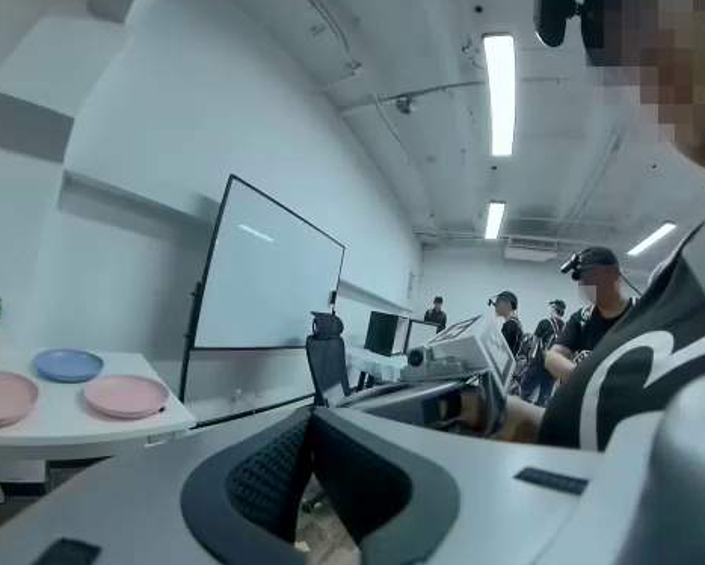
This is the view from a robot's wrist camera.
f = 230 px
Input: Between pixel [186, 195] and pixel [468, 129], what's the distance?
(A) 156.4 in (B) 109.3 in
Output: B
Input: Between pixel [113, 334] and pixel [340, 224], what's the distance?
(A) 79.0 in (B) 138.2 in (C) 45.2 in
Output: A
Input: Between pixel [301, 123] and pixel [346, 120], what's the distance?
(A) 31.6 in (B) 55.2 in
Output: A
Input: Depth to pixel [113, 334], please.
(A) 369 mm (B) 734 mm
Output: B
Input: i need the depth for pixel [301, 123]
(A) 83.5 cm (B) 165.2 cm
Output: B
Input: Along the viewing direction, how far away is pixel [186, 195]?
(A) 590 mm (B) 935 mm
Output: B
